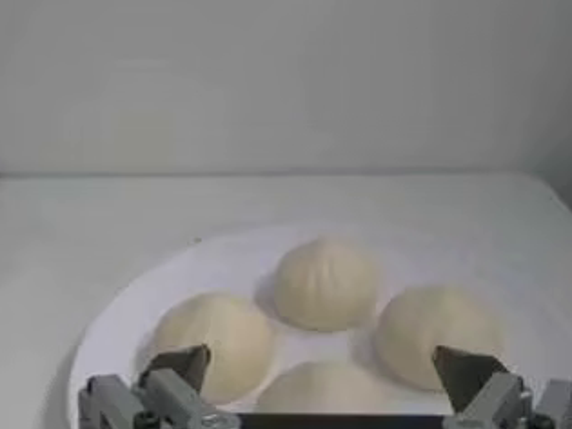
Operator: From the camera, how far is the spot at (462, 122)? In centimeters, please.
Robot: 62.0
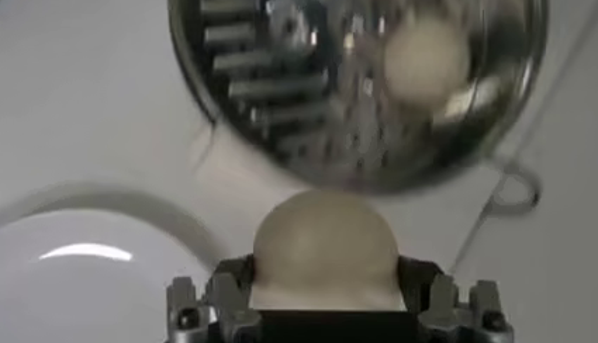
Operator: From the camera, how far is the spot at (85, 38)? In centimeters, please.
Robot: 48.3
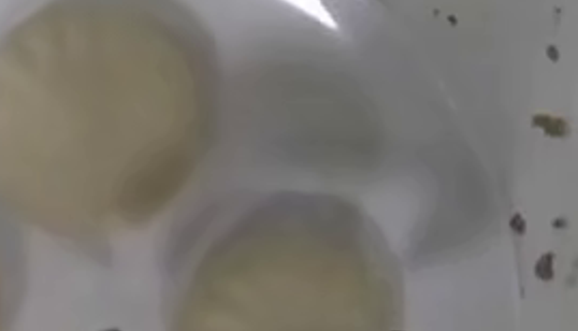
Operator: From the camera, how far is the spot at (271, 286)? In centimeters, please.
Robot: 26.3
